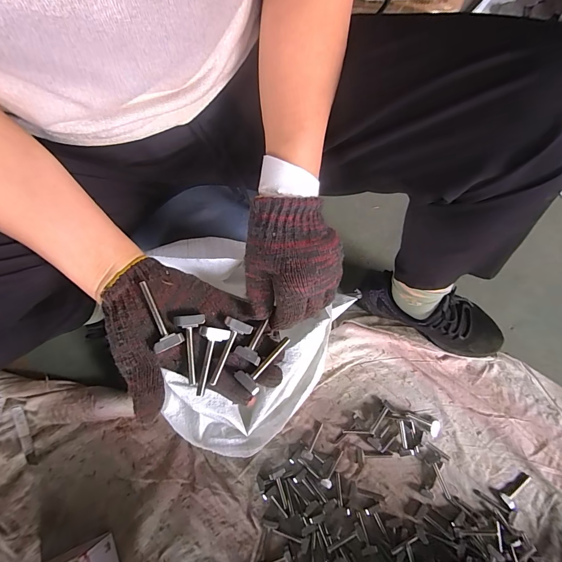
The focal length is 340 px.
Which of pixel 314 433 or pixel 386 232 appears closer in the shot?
pixel 314 433

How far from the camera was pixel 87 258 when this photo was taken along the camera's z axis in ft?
0.931

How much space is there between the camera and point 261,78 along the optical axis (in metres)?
0.304

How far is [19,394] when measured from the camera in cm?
57.6

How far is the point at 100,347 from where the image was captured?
2.025ft

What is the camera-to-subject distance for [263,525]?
1.809 feet

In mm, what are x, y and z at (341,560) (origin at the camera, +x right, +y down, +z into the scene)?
(95, 437, 532)

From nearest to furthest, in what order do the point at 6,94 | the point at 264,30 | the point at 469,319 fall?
the point at 6,94, the point at 264,30, the point at 469,319

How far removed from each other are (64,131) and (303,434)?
0.531m

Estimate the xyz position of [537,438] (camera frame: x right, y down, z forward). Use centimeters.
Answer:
(42.7, 26.1, 56.7)

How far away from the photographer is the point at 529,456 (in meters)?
0.554

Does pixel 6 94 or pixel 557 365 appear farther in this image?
pixel 557 365

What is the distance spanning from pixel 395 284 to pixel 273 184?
0.968 feet

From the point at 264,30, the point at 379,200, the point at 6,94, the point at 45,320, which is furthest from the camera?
the point at 379,200

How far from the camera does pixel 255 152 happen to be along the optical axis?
36.7 cm

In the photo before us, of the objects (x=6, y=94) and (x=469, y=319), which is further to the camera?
(x=469, y=319)

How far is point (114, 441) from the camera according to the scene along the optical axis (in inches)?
22.99

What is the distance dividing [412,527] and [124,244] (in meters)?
0.599

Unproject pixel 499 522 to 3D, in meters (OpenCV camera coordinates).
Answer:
(0.346, 0.381, 0.538)

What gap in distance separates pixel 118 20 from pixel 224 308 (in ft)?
0.712

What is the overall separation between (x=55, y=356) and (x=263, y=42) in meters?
0.594

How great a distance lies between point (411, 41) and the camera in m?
0.266

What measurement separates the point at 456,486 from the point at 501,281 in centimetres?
35.7
